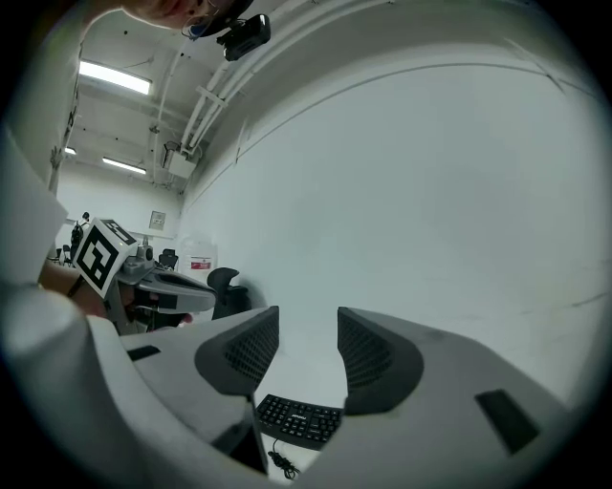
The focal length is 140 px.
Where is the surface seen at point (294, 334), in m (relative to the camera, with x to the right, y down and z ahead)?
(-0.056, 0.400, 0.552)

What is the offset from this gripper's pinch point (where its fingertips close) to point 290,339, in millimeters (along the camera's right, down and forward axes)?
(-68, 381, 456)

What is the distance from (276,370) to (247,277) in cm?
52.9

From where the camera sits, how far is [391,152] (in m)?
0.399

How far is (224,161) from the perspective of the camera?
1408 millimetres

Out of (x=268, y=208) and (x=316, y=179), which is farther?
(x=268, y=208)

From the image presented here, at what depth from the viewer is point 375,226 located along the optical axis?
16.46 inches

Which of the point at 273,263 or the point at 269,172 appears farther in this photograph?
the point at 269,172

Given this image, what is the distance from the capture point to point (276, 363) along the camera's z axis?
576 mm

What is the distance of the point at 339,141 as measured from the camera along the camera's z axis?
527 mm

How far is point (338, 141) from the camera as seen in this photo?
0.530 m

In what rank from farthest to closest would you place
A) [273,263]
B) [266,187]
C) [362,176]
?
[266,187], [273,263], [362,176]

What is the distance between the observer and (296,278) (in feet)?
1.907

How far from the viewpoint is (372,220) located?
425 mm

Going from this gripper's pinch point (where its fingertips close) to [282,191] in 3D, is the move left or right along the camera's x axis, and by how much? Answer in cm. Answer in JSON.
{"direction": "left", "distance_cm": 11.7}

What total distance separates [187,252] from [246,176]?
75.0 cm

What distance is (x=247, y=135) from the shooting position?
1.156 metres

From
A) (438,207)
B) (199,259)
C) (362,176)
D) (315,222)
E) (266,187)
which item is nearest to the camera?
(438,207)

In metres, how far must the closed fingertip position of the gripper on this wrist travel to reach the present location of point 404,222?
0.400

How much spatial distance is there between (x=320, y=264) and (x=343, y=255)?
9.4cm

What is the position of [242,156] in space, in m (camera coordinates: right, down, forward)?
(-0.567, -0.743, 1.097)

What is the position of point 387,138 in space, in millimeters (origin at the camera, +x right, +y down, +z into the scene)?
(282, -358, 406)

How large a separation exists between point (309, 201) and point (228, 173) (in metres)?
1.134

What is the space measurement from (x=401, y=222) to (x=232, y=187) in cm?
121.9

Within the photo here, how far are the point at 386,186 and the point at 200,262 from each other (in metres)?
1.289

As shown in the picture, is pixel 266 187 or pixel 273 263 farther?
pixel 266 187

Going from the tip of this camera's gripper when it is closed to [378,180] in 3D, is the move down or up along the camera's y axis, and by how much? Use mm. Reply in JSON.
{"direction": "up", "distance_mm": 249}
